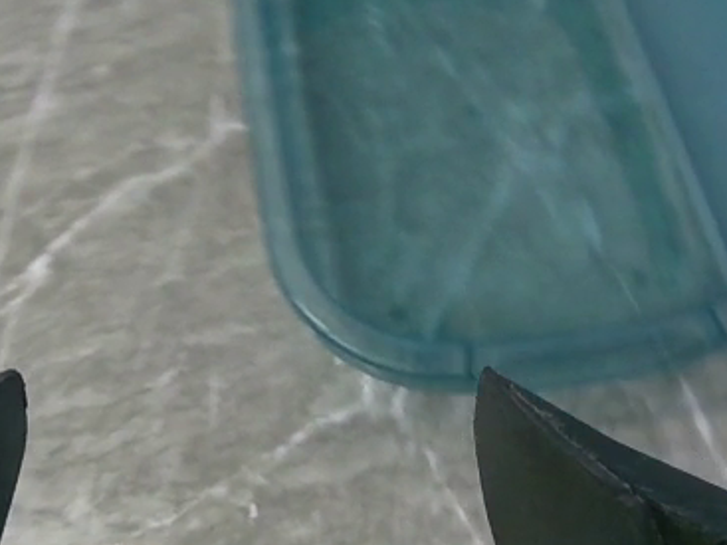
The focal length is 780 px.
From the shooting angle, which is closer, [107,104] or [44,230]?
[44,230]

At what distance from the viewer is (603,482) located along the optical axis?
9.5 centimetres

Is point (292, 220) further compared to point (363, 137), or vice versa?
point (363, 137)

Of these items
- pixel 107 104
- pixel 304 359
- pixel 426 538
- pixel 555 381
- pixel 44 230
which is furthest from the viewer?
pixel 107 104

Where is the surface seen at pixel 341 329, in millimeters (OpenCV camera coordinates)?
(-10, 24, 326)

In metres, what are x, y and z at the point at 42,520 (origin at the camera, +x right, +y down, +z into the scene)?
(-0.160, 0.124, 0.369)

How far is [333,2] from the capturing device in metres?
0.514

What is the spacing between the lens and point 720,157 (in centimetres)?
43.2

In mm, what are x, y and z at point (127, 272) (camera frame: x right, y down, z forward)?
(-133, 0, 429)

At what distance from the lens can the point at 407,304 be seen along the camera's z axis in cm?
42.1

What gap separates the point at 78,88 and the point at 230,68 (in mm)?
99

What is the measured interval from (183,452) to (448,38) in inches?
11.80

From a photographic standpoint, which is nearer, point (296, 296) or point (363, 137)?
point (296, 296)

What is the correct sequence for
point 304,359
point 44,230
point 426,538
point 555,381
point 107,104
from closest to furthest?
point 555,381 → point 426,538 → point 304,359 → point 44,230 → point 107,104

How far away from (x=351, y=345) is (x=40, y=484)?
0.184 m

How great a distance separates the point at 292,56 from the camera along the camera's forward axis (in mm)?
496

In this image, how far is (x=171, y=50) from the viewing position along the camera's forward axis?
499mm

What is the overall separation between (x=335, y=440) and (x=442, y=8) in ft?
0.942

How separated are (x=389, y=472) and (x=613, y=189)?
0.202 meters

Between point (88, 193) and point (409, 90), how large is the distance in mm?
203

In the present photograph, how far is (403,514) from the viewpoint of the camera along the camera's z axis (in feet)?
1.228

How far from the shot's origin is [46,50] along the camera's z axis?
500mm

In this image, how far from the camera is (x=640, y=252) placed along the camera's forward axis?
1.424 ft
